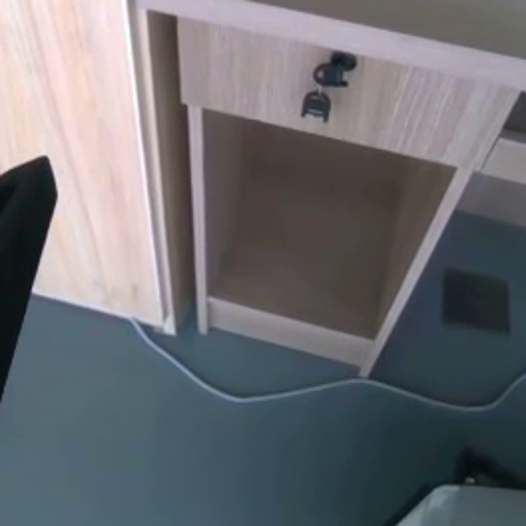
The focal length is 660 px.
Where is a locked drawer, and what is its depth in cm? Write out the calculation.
Position in the image: (407, 110)
Endpoints: (179, 58), (496, 130)
Size in pixels = √((496 - 179)² + (130 - 58)²) = 325 px
Actual size ≈ 27.4 cm
Distance = focal length × actual size / size in pixels = 660 × 27.4 / 325 = 55.6 cm
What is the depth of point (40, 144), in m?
0.690
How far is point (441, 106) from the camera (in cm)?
54.0
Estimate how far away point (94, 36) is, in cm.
55.5
